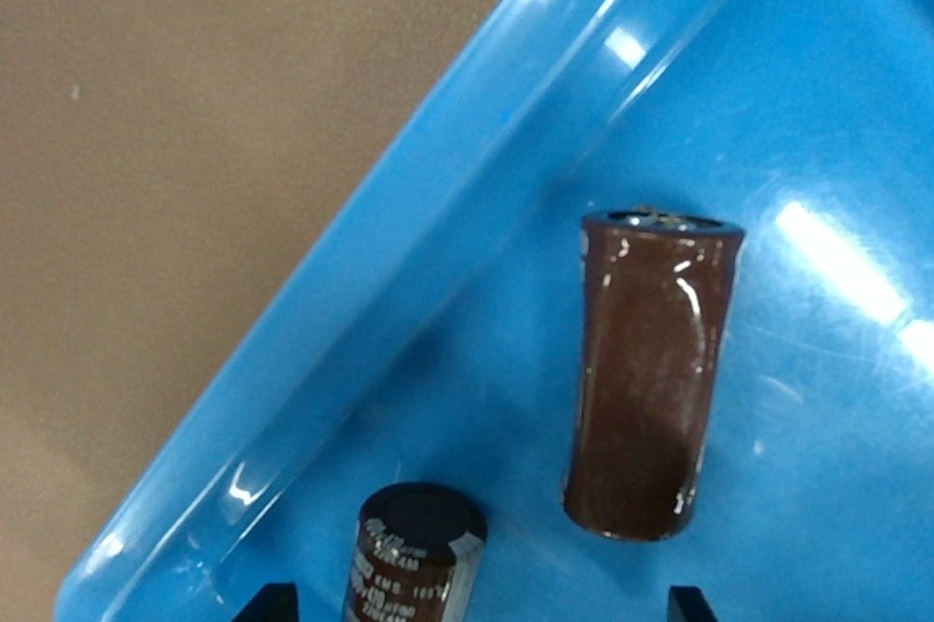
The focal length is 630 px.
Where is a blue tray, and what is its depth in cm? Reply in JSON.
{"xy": [852, 125], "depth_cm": 11.8}
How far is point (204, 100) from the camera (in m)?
0.131
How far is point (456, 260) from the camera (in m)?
0.132
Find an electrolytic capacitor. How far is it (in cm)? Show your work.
Pixel: (422, 530)
Edge pixels: (349, 584), (465, 604)
Size in the image = √((465 − 349)² + (604 − 584)²) = 118 px
True size ≈ 2.7 cm
Depth = focal length × true size ÷ size in the image = 630 × 2.7 ÷ 118 = 14.4 cm
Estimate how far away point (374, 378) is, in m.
0.146
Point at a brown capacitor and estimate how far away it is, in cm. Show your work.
Pixel: (658, 270)
Edge pixels: (584, 365), (712, 386)
Size in the image = √((712 − 584)² + (386 − 365)²) = 130 px
True size ≈ 2.3 cm
Depth = focal length × true size ÷ size in the image = 630 × 2.3 ÷ 130 = 11.1 cm
